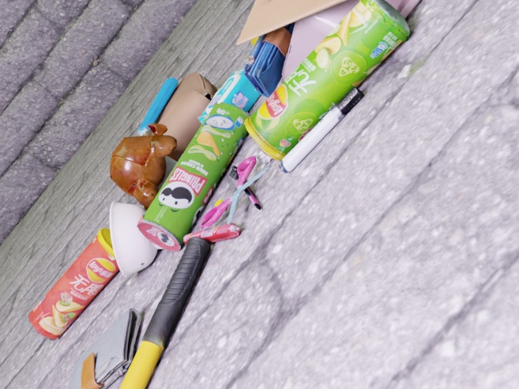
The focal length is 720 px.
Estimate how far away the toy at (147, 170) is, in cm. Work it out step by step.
Edge pixels: (162, 124), (128, 195)
Physical span parallel to the image plane ~ 12.7 cm
Apparent span = sqrt((162 - 128)**2 + (195 - 124)**2) = 79 px
Depth = focal length * physical span / apparent span = 720 * 12.7 / 79 = 115.7 cm
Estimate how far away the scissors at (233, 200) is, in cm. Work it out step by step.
Edge pixels: (257, 155), (205, 229)
Physical span parallel to the image plane ~ 11.4 cm
Apparent span = sqrt((257 - 205)**2 + (229 - 155)**2) = 90 px
Depth = focal length * physical span / apparent span = 720 * 11.4 / 90 = 91.2 cm
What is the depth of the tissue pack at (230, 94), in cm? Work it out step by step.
Edge pixels: (244, 71), (200, 123)
Physical span parallel to the image plane ~ 11.5 cm
Apparent span = sqrt((244 - 200)**2 + (123 - 71)**2) = 68 px
Depth = focal length * physical span / apparent span = 720 * 11.5 / 68 = 121.8 cm
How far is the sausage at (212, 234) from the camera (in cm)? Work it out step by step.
Edge pixels: (183, 240), (242, 228)
Physical span parallel to the image plane ~ 7.7 cm
Apparent span = sqrt((242 - 183)**2 + (240 - 228)**2) = 60 px
Depth = focal length * physical span / apparent span = 720 * 7.7 / 60 = 92.4 cm
